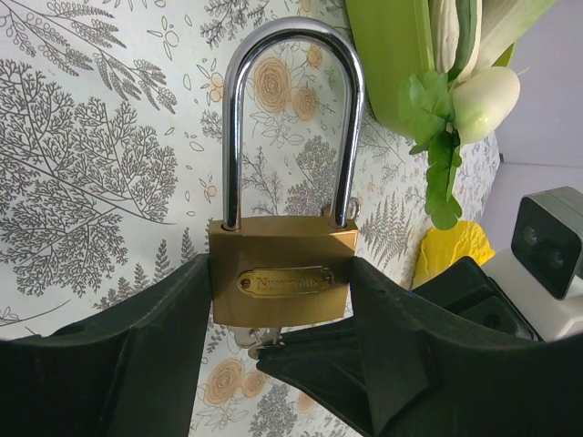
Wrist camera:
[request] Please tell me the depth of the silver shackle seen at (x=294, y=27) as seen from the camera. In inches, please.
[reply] 4.3 inches
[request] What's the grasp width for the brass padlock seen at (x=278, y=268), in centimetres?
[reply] 4.7 centimetres
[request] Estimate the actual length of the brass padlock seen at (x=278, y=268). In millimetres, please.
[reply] 114 millimetres
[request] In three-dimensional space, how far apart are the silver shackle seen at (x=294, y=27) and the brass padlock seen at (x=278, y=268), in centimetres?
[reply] 8.3 centimetres
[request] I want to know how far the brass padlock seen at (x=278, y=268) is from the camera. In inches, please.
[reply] 5.5 inches
